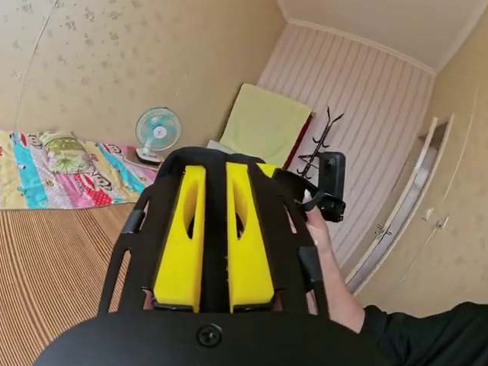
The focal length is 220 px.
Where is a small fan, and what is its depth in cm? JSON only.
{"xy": [158, 130], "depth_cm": 187.9}
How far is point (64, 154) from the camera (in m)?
1.236
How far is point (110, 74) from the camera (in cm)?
159.2
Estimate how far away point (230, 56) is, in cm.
249.2
